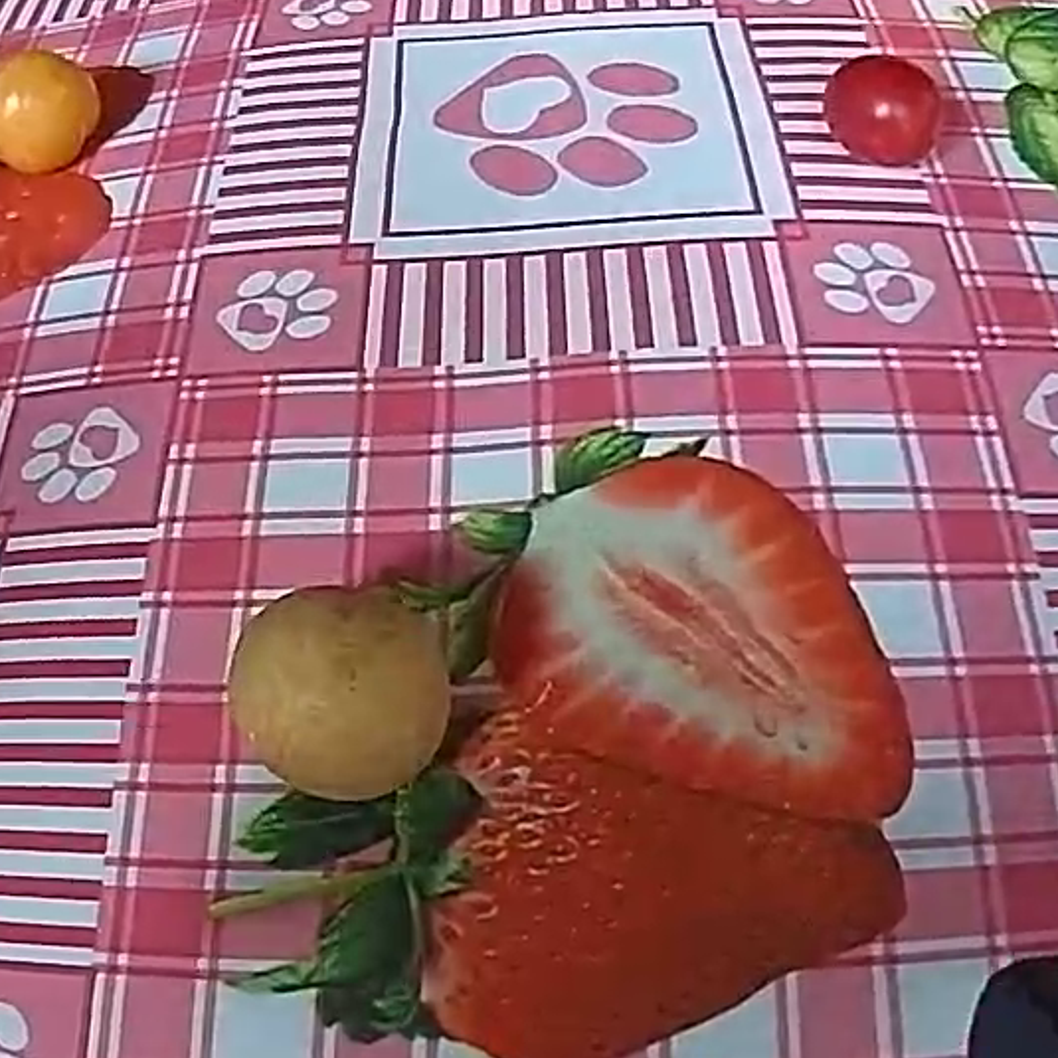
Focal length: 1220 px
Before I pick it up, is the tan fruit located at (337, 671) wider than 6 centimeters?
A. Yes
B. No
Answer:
B. No
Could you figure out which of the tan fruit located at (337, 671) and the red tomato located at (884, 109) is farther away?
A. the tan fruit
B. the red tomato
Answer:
B. the red tomato
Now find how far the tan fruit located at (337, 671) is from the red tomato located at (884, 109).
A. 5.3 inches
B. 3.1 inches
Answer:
A. 5.3 inches
